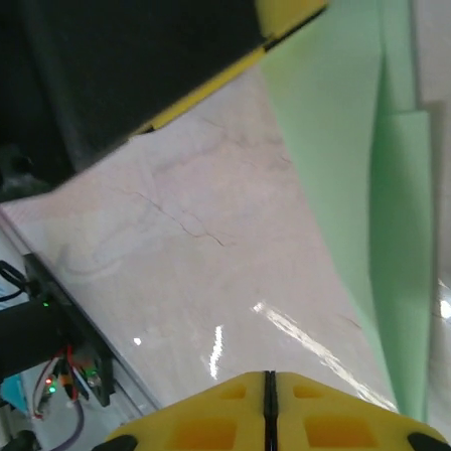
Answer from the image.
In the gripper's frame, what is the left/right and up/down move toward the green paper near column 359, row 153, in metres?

right 0.026 and up 0.045

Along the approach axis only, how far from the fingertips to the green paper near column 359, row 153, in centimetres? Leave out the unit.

4.7

